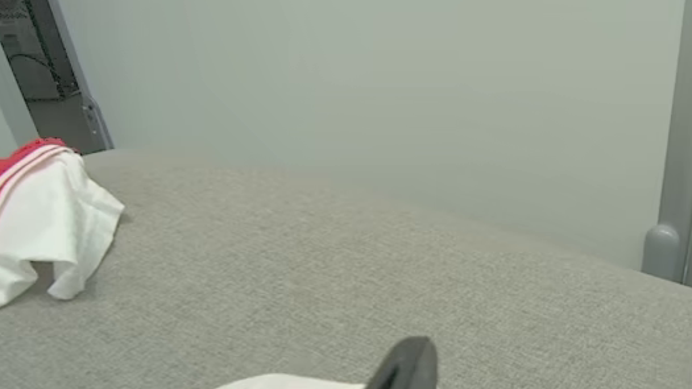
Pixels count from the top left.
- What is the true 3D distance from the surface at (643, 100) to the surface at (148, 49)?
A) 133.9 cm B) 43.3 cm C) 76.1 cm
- C)
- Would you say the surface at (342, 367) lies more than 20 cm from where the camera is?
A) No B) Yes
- B)
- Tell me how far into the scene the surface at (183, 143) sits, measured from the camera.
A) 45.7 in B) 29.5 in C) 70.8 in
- A)
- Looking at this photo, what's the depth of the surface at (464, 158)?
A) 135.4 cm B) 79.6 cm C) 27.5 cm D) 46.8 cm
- B)
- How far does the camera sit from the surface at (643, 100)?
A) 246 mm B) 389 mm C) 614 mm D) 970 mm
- C)
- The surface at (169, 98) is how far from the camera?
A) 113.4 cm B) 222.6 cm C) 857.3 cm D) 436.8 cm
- A)
